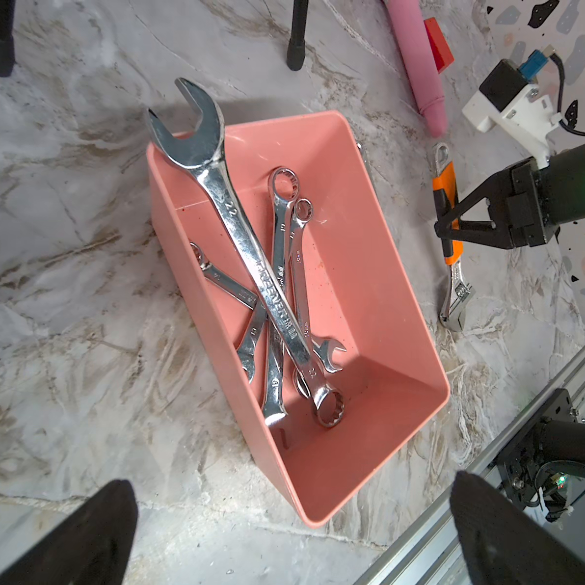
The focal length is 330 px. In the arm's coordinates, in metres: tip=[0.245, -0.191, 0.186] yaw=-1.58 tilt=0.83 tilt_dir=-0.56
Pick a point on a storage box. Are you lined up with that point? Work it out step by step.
Storage box: pixel (317, 463)
Going straight down, the gripper lands at: (177, 426)
Error right in the image ≈ 0.097 m
Error up in the image ≈ -0.026 m
Image right, in the arm's axes = (cos(yaw), sin(yaw)) = (cos(-1.58), sin(-1.58)) = (-0.009, -1.000)
Image up, in the arm's axes = (-sin(yaw), cos(yaw)) = (1.000, -0.009)
Move = error right · image right + error up · image up = 0.097 · (-0.009, -1.000) + (-0.026) · (1.000, -0.009) = (-0.027, -0.097) m
Goal = tip + move = (0.245, -0.191) + (-0.027, -0.097) = (0.218, -0.288) m
Length of the move = √((-0.027)² + (-0.097)²) = 0.101 m
Lined up (within 0.02 m)? 0.101 ≥ 0.02, so no
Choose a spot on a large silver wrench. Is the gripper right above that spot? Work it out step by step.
Large silver wrench: pixel (197, 152)
Going straight down, the gripper lands at: (177, 426)
Error right in the image ≈ -0.018 m, after correcting for the viewing angle (in raw pixels, the point is right of the landing spot)
Error up in the image ≈ 0.149 m
Image right, in the arm's axes = (cos(yaw), sin(yaw)) = (cos(-1.58), sin(-1.58)) = (-0.009, -1.000)
Image up, in the arm's axes = (-sin(yaw), cos(yaw)) = (1.000, -0.009)
Move = error right · image right + error up · image up = -0.018 · (-0.009, -1.000) + 0.149 · (1.000, -0.009) = (0.149, 0.017) m
Goal = tip + move = (0.245, -0.191) + (0.149, 0.017) = (0.394, -0.174) m
Length of the move = √(0.149² + 0.017²) = 0.150 m
Lined up (within 0.02 m)? 0.150 ≥ 0.02, so no
